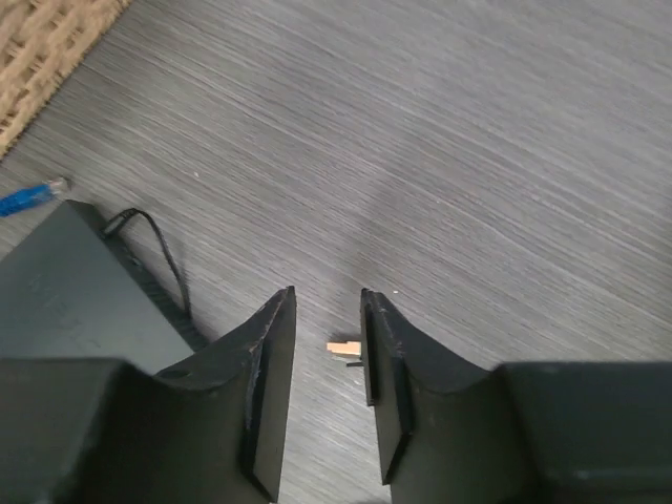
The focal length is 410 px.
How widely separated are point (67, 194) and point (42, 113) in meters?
0.060

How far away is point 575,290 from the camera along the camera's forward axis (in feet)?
0.854

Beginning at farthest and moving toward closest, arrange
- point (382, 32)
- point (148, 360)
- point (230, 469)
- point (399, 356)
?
1. point (382, 32)
2. point (148, 360)
3. point (399, 356)
4. point (230, 469)

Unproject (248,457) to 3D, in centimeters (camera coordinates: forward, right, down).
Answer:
(6.9, -1.5, 3.5)

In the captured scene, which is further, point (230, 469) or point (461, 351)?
point (461, 351)

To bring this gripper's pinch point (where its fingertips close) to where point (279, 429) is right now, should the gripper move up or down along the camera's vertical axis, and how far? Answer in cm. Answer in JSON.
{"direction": "down", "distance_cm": 2.4}

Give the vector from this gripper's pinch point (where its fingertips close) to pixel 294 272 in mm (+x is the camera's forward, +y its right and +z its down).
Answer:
(122, -26, -4)

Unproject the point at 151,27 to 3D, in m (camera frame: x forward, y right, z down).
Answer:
(0.282, -0.129, -0.155)

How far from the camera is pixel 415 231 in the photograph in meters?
0.267

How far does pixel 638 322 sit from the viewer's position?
25.7 centimetres

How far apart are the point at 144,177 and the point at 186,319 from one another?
0.101 metres

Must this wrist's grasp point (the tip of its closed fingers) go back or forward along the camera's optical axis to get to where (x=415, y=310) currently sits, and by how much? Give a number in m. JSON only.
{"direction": "forward", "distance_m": 0.117}

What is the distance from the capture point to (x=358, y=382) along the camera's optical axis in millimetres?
267

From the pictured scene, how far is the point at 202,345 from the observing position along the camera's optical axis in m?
0.263

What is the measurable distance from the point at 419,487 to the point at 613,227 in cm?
26.0

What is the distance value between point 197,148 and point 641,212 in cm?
29.2

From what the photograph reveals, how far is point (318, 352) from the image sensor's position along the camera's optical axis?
0.883 feet

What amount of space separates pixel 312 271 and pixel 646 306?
213 mm

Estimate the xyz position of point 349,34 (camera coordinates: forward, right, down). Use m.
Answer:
(0.273, 0.008, -0.145)

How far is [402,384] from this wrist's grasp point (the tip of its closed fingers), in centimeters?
8.2

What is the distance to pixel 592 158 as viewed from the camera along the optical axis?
262 mm

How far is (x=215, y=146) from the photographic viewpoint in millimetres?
277

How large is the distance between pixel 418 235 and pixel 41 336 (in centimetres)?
24.7

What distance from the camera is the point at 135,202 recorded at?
280mm

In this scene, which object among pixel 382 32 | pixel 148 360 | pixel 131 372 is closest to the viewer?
pixel 131 372

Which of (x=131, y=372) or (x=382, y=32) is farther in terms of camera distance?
(x=382, y=32)

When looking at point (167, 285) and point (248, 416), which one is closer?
point (248, 416)
